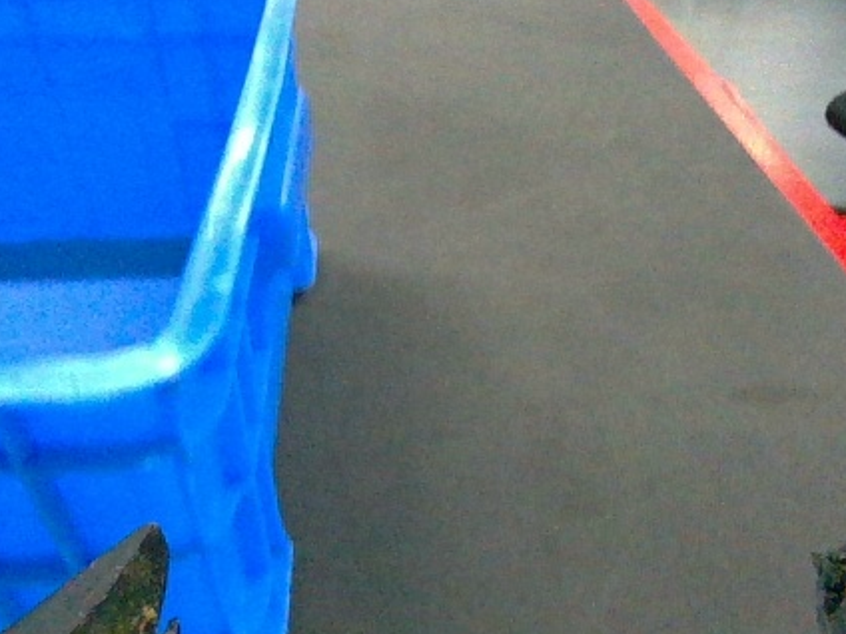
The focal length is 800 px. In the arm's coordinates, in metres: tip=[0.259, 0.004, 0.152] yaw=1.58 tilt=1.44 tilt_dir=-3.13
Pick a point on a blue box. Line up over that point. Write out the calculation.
Blue box: at (110, 302)
Going straight down, the gripper lands: below the image
Gap right in the image ≈ -0.195 m
Gap up in the image ≈ 0.323 m
Image right, in the arm's axes = (cos(yaw), sin(yaw)) = (cos(1.58), sin(1.58)) = (-0.009, 1.000)
Image up, in the arm's axes = (-sin(yaw), cos(yaw)) = (-1.000, -0.009)
Move = gap right × image right + gap up × image up = -0.195 × (-0.009, 1.000) + 0.323 × (-1.000, -0.009) = (-0.321, -0.198) m
Target = tip + move = (0.259, 0.004) + (-0.321, -0.198) = (-0.062, -0.194) m
Distance to move = √((-0.321)² + (-0.198)²) = 0.377 m
Lined up already (within 0.02 m)? 0.377 ≥ 0.02, so no
